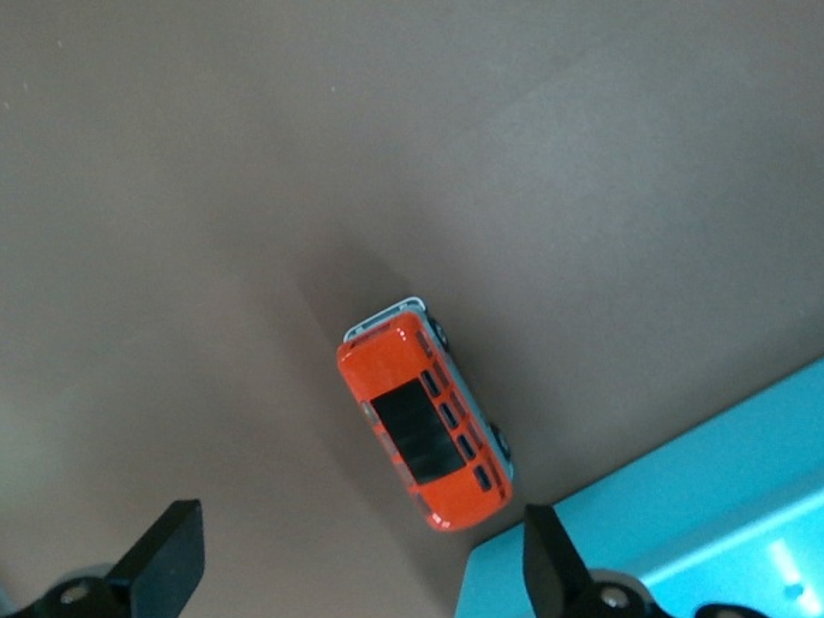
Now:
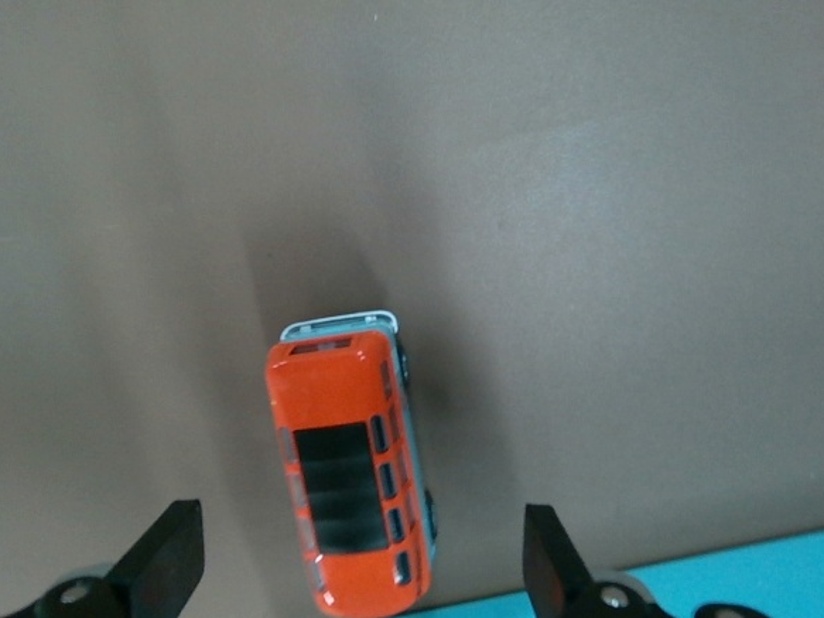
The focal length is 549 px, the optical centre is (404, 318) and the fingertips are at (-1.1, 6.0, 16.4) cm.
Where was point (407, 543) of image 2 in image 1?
[480, 459]
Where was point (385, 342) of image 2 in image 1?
[415, 318]
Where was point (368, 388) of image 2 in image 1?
[412, 353]
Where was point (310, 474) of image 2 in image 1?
[392, 428]
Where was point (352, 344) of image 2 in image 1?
[391, 326]
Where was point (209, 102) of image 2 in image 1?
[239, 192]
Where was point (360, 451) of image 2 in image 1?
[421, 399]
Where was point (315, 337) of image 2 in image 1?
[366, 331]
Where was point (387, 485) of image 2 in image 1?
[449, 419]
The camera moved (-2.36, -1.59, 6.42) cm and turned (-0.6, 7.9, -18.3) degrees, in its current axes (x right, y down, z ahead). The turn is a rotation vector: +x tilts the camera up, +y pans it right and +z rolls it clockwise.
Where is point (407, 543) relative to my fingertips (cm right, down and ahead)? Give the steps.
In image 1: (480, 459)
Lens distortion: small
Without the rotation = (480, 459) rotated by (0.6, -7.9, 18.3) degrees = (358, 457)
Shift in y = 457 - 543 = -86 px
Pixels from centre = 457 - 318 = 139 px
Depth = (focal length * move down - pixels from centre * move ahead) / shift = (549 * (-1.59) - 139 * 6.42) / (-86) = (-872.91 - 892.38) / (-86) = -1765.29 / (-86) = 20.5 cm
Right of the camera = (x - centre x) * depth / focal length = (407 - 404) * 20.5 / 549 = 0.1 cm
Down from the camera = (y - centre y) * depth / focal length = (543 - 318) * 20.5 / 549 = 8.4 cm
Offset = (right, down, depth) - fingertips = (0.1, 8.4, 20.5) - (-1.1, 6.0, 16.4) = (1.2, 2.4, 4.1) cm
Between the fingers? no
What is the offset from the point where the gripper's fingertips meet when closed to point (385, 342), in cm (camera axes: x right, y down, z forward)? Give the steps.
In image 1: (415, 318)
Lens distortion: small
Without the rotation = (415, 318) rotated by (0.6, -7.9, 18.3) degrees = (341, 304)
Shift in x = 341 - 385 = -44 px
Pixels from centre = 341 - 404 = -63 px
Depth = (focal length * move right - pixels from centre * move ahead) / shift = (549 * (-2.36) - (-63) * 6.42) / (-44) = (-1295.64 - (-404.46)) / (-44) = -891.18 / (-44) = 20.3 cm
Right of the camera = (x - centre x) * depth / focal length = (385 - 404) * 20.3 / 549 = -0.7 cm
Down from the camera = (y - centre y) * depth / focal length = (342 - 318) * 20.3 / 549 = 0.9 cm
Offset = (right, down, depth) - fingertips = (-0.7, 0.9, 20.3) - (-1.1, 6.0, 16.4) = (0.4, -5.1, 3.9) cm
Between the fingers? no
